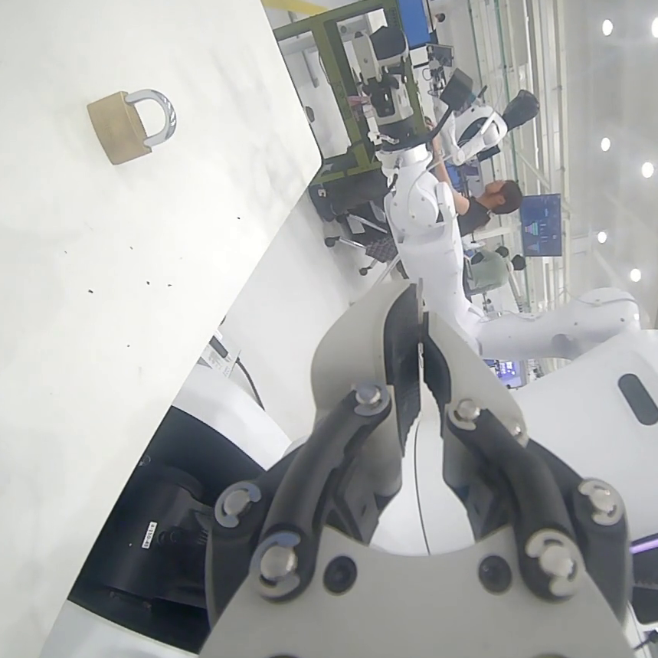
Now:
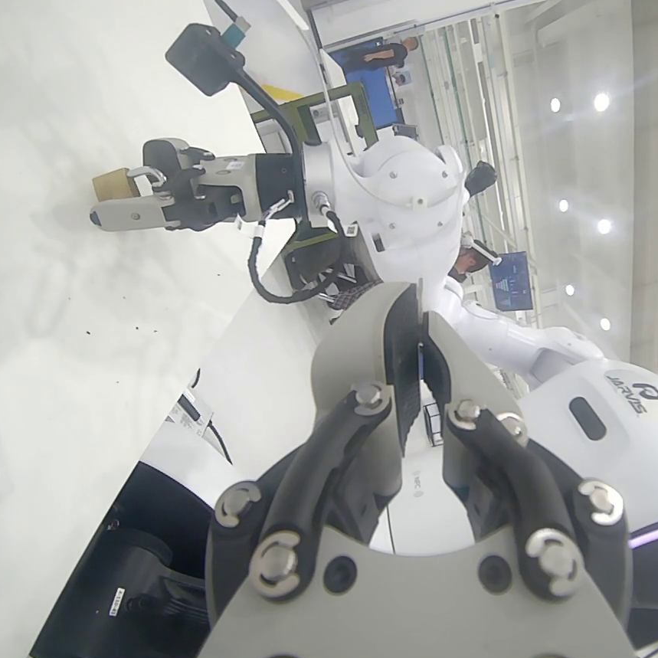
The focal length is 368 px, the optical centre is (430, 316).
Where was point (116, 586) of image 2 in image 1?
[149, 520]
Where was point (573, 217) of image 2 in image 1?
[614, 157]
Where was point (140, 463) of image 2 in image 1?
[172, 407]
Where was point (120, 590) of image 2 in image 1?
[153, 523]
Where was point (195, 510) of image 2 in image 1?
[223, 449]
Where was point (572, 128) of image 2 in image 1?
[623, 56]
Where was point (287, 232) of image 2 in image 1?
[313, 167]
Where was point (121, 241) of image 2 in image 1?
[127, 182]
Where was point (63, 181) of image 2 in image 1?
[54, 110]
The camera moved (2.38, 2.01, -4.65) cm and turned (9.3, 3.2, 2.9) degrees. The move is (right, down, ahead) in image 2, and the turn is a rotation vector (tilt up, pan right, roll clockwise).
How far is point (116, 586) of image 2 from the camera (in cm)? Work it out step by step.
Match in image 1: (149, 520)
Lens distortion: too large to triangulate
Depth by eye: about 53.4 cm
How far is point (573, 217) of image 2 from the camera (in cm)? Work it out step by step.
Match in image 1: (614, 157)
Lens distortion: small
With the camera's turn undone = (614, 157) rotated by (-9.3, -3.2, -2.9) degrees = (574, 219)
Disparity in y = 219 - 217 = 2 px, too small to triangulate
Depth by eye: about 515.6 cm
